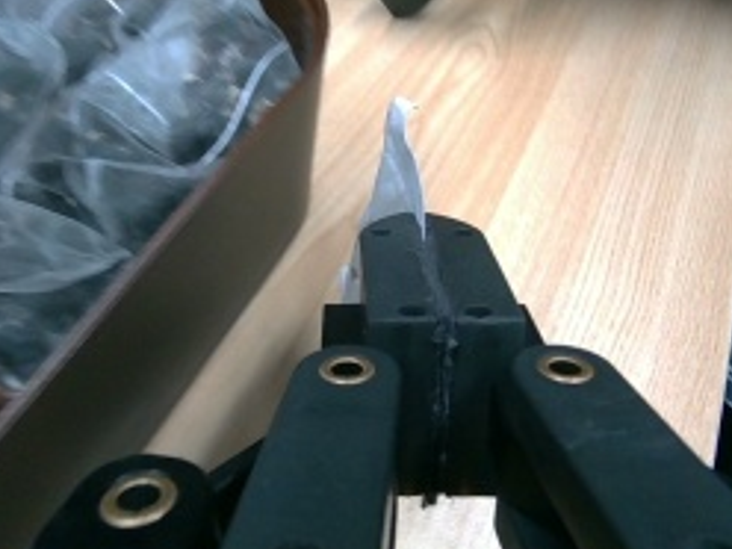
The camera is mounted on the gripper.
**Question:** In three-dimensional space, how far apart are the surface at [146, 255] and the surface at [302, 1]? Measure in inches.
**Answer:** 3.3 in

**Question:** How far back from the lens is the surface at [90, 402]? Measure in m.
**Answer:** 0.113 m

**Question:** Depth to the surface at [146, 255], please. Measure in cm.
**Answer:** 11.0 cm

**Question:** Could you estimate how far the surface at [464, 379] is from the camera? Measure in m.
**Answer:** 0.088 m

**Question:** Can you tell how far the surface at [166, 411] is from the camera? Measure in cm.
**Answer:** 15.6 cm

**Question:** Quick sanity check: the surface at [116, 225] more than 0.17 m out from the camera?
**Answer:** no

